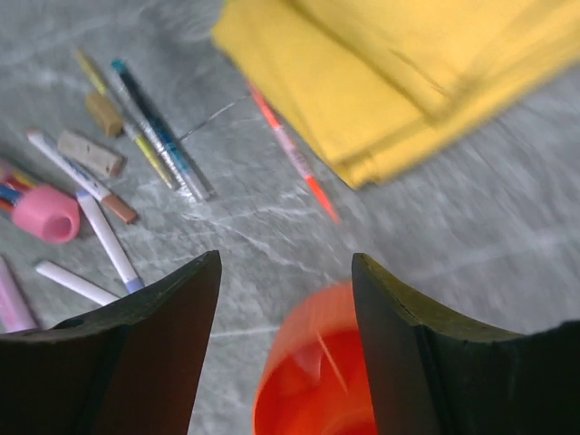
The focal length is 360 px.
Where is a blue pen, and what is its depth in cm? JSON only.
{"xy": [190, 177], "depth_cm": 30.3}
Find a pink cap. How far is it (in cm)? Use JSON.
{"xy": [47, 213], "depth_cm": 28.8}
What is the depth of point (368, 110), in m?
0.27
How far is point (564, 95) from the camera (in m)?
0.27
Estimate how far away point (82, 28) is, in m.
0.31
